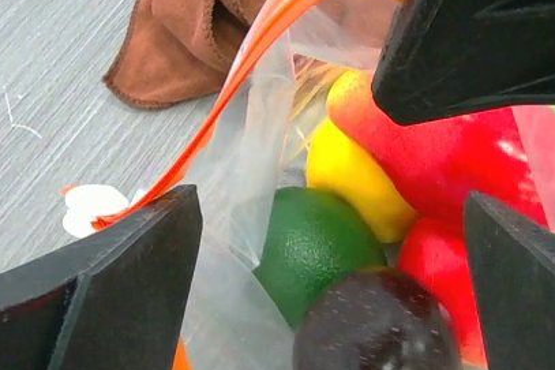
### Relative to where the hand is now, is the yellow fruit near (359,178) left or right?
Hmm, right.

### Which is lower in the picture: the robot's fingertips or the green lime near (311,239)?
In the picture, the green lime near (311,239) appears lower than the robot's fingertips.

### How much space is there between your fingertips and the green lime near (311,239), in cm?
9.9 cm in a straight line.

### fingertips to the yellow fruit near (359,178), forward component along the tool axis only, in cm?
That'd be 6.8 cm.

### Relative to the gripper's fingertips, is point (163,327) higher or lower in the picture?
Point (163,327) is lower in the picture.

